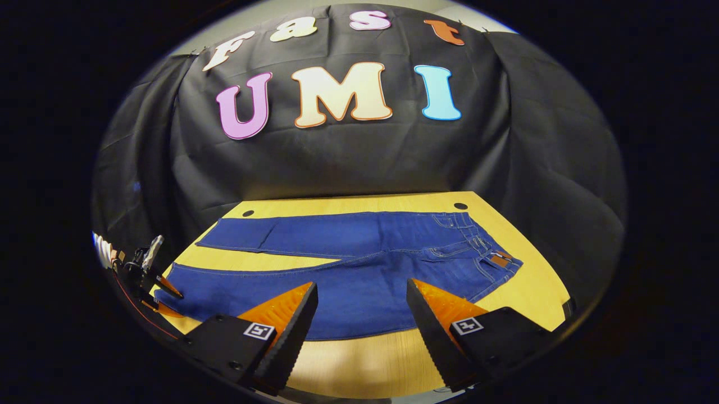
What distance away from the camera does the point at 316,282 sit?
0.325 metres

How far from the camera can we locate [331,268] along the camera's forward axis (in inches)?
14.19

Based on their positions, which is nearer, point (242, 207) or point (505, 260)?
point (505, 260)

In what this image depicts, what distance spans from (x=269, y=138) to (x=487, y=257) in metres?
0.802

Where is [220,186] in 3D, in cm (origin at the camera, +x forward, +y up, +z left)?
(61.3, 10.3, 61.9)

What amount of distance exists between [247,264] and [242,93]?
68.4 cm

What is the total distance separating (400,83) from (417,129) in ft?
0.689

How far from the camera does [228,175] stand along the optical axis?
601mm

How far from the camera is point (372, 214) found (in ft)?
1.825

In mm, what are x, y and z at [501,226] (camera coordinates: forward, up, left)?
(450, -74, -462)

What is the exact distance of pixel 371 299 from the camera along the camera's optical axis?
0.934 feet

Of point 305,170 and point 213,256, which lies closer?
point 213,256

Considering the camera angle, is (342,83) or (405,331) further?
(342,83)

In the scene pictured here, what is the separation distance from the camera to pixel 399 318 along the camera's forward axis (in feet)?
0.790

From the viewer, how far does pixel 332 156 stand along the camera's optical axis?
614 mm

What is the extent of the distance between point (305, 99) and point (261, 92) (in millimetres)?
187

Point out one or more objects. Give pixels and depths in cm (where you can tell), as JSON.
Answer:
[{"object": "jeans", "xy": [348, 264], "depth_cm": 37.1}, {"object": "waist", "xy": [494, 264], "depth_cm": 31.7}, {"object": "table", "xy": [365, 365]}]

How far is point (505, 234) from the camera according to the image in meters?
0.412
